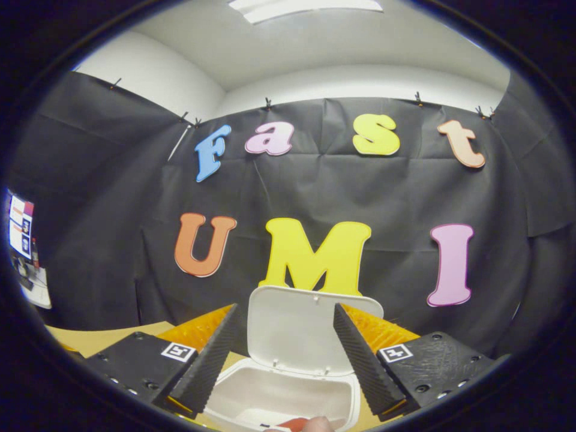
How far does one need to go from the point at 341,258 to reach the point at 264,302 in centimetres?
35.7

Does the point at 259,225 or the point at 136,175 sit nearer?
the point at 259,225

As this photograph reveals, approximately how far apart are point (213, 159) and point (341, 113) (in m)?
0.644

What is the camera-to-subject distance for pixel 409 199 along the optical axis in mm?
527

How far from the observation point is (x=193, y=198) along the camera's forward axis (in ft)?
2.627

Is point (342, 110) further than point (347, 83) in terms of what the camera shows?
No

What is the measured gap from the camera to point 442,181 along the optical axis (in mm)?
490

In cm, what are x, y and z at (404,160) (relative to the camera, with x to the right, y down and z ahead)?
(41.5, -23.0, 56.8)

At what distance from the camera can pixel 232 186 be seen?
0.756 meters

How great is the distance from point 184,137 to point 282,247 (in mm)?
1007

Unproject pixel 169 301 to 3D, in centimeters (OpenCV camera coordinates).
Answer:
(-53.8, 43.0, 65.5)

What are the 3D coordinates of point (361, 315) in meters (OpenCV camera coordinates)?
(0.056, 0.086, 0.119)

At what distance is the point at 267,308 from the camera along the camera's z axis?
231 mm

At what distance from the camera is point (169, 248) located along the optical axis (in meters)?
0.731

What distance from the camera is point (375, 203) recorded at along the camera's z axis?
55.9cm

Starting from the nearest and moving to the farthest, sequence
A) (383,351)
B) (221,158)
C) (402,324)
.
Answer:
(383,351)
(402,324)
(221,158)

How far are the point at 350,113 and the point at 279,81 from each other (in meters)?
1.509

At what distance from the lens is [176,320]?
2.064 feet

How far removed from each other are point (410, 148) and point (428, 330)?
28.47 inches

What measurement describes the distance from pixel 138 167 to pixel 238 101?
1.504 metres

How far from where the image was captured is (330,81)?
1.371 m

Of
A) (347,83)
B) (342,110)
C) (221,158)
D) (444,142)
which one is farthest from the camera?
(347,83)

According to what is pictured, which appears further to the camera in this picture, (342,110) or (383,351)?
(342,110)
